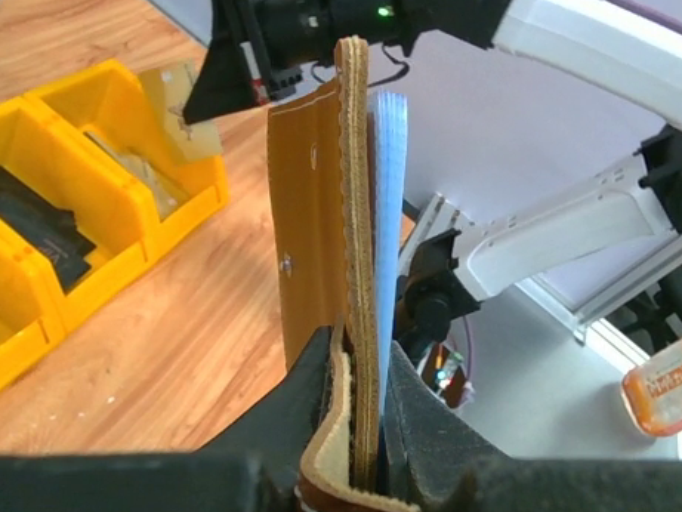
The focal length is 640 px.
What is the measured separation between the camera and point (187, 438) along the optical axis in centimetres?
54.3

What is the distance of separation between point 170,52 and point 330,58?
16.14 inches

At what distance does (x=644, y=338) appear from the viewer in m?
2.545

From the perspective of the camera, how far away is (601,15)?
1.450 ft

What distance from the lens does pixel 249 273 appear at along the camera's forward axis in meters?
0.687

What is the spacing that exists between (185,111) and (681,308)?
2.165 m

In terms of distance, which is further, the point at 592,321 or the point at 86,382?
the point at 592,321

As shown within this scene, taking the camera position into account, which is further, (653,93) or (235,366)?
(235,366)

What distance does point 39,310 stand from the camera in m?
0.487

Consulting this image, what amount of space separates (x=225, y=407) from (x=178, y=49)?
1.662ft

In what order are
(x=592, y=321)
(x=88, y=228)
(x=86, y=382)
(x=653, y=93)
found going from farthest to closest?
(x=592, y=321) → (x=88, y=228) → (x=86, y=382) → (x=653, y=93)

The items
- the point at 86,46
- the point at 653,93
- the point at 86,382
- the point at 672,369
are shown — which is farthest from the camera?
the point at 672,369

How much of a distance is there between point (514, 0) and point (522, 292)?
57.4cm

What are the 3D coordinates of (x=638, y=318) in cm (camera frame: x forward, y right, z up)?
(254.2, 121.1, -25.6)

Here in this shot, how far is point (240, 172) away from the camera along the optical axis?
77.4 cm

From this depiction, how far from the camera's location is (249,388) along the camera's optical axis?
0.603 meters

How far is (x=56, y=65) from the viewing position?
0.721 meters

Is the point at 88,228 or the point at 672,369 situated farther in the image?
the point at 672,369

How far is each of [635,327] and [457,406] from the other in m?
2.071

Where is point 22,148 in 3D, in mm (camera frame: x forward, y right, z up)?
(582, -284, 96)

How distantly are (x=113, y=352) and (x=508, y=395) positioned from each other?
18.69 inches

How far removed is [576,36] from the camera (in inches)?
17.69

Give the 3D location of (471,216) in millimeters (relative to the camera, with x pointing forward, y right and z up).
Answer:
(975, 200, 60)
